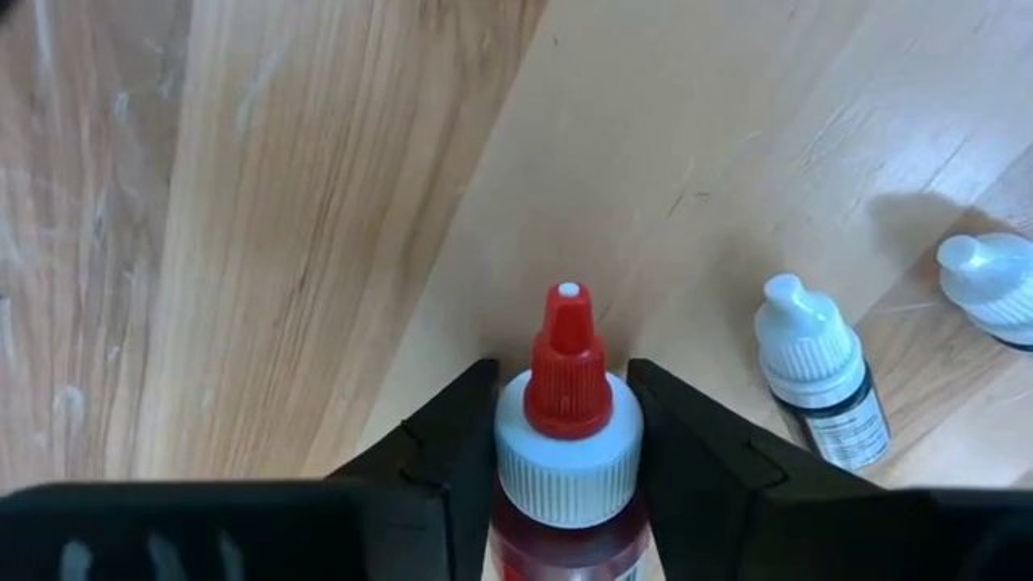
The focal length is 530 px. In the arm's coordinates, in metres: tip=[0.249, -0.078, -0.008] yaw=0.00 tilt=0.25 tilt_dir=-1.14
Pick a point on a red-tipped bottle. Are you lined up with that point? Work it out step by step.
Red-tipped bottle: pixel (565, 423)
Spot straight below the gripper: (568, 386)
Error right in the image ≈ -0.005 m
Error up in the image ≈ 0.013 m (measured parallel to the ground, though from here the point appears below the landing spot)
Image right, in the arm's axes = (cos(yaw), sin(yaw)) = (cos(0.00), sin(0.00)) = (1.000, 0.000)
Image up, in the arm's axes = (-sin(yaw), cos(yaw)) = (0.000, 1.000)
Move = error right · image right + error up · image up = -0.005 · (1.000, 0.000) + 0.013 · (0.000, 1.000) = (-0.005, 0.013) m
Target = tip + move = (0.249, -0.078) + (-0.005, 0.013) = (0.244, -0.065) m
Length of the move = √((-0.005)² + 0.013²) = 0.014 m
Lined up (within 0.02 m)? 0.014 < 0.02, so yes
